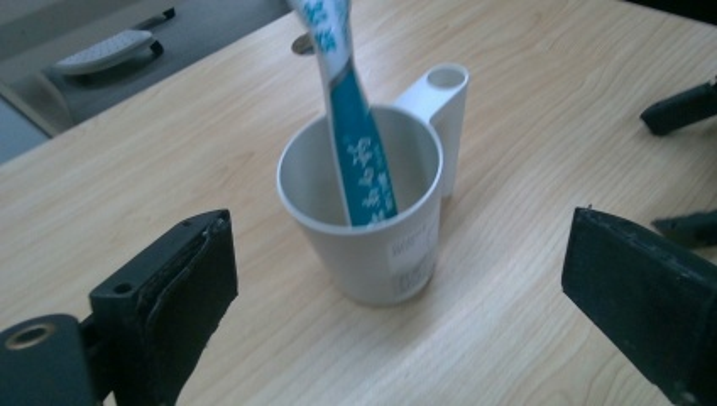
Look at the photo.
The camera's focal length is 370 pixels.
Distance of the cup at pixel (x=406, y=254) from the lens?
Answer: 172 mm
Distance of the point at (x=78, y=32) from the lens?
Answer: 1135 mm
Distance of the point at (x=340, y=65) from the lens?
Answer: 142 mm
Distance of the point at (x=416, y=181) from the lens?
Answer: 196 mm
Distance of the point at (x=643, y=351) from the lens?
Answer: 71 mm
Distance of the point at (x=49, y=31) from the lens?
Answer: 1094 mm
